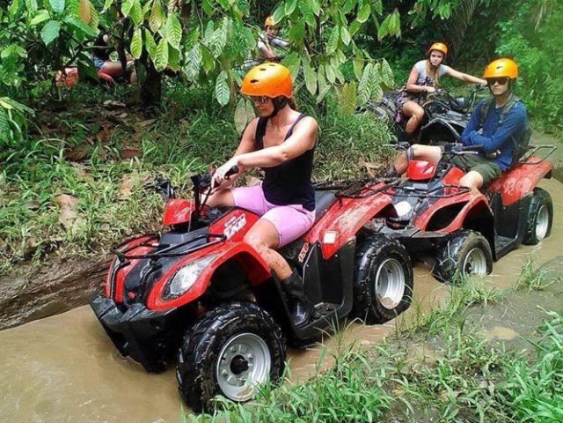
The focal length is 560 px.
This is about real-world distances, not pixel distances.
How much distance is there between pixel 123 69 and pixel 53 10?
3.55 m

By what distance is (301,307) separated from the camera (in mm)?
3662

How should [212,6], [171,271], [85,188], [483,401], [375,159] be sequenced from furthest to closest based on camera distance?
[375,159] → [85,188] → [212,6] → [171,271] → [483,401]

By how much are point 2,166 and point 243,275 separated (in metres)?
2.76

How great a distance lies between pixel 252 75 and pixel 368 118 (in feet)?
15.4

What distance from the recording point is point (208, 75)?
4.77 metres

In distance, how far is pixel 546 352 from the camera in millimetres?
2799

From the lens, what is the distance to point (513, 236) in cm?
561

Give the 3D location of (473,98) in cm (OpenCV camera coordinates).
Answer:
(278, -164, 816)

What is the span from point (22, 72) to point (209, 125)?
1916 millimetres

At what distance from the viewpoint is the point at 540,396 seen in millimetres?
2443

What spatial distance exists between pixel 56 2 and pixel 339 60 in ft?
7.31

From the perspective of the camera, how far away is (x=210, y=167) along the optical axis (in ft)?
18.4

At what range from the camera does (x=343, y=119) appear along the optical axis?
732cm

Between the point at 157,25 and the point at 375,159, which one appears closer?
the point at 157,25

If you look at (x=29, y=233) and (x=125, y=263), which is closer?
(x=125, y=263)

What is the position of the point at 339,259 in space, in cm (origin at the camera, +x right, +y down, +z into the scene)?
(40, 33, 387)

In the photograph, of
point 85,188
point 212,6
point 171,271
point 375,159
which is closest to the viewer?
point 171,271

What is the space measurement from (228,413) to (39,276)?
2406 mm

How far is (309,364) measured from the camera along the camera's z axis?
3639 mm

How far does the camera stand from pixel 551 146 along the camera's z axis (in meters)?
5.77

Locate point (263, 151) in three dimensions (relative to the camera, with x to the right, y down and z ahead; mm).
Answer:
(-111, -372, 3484)

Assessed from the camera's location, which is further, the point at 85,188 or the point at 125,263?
the point at 85,188
